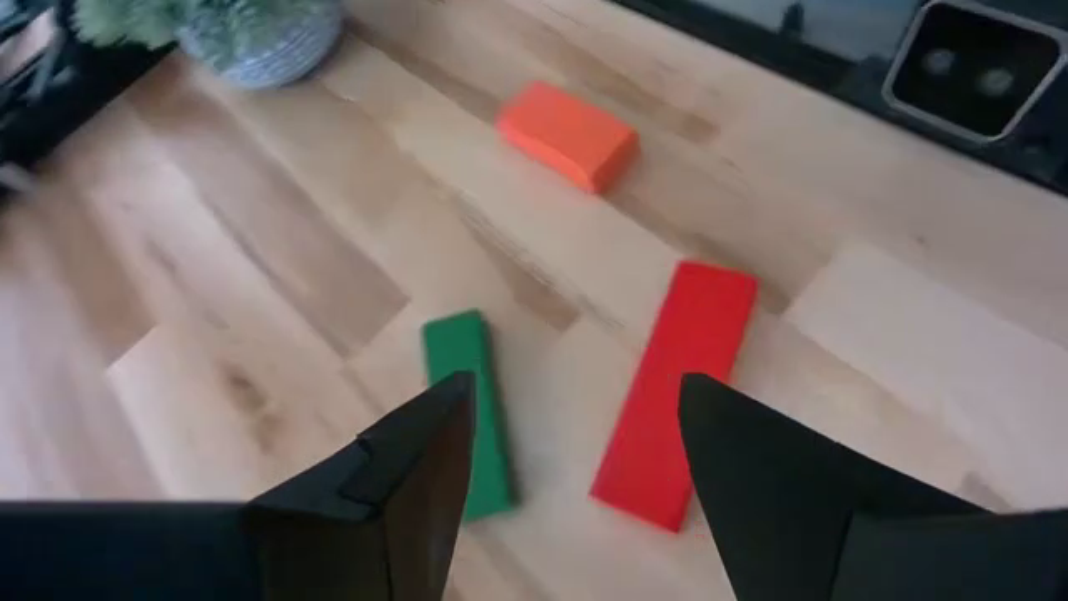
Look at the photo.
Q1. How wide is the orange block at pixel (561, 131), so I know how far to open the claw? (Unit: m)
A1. 0.031 m.

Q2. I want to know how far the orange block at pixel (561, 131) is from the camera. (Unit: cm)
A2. 23.2 cm.

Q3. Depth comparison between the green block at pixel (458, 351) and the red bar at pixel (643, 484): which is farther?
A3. The green block.

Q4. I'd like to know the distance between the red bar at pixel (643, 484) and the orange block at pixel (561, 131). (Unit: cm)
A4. 14.8 cm.

